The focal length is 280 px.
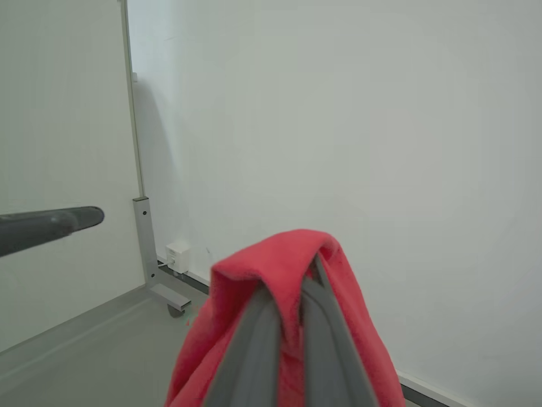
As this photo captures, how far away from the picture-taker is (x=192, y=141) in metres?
0.897

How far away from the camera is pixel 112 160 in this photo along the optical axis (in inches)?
32.11

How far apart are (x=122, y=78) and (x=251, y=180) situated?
44.3 centimetres

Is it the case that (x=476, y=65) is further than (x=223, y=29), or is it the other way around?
(x=223, y=29)

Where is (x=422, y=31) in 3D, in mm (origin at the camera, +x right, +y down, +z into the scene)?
(259, -297, 464)

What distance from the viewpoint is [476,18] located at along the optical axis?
1.353 ft

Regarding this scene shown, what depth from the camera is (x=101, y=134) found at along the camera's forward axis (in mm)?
783

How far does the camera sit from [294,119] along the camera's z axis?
659 millimetres

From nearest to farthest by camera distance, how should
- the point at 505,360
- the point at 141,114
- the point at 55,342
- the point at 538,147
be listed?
the point at 538,147 < the point at 505,360 < the point at 55,342 < the point at 141,114

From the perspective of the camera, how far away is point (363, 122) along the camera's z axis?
56.1 centimetres

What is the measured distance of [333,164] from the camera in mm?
621

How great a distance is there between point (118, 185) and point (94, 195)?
2.71 inches

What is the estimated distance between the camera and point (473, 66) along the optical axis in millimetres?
428

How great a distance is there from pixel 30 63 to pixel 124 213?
16.28 inches

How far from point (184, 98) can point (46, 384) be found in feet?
2.786

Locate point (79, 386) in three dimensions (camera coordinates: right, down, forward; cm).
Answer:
(-48.1, 45.6, 67.0)

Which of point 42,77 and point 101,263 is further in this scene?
point 101,263
